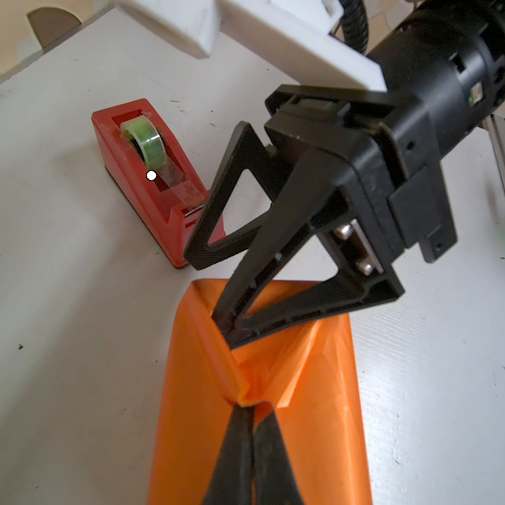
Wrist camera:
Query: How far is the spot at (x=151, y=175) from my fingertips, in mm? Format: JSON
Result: {"result_mm": 223}
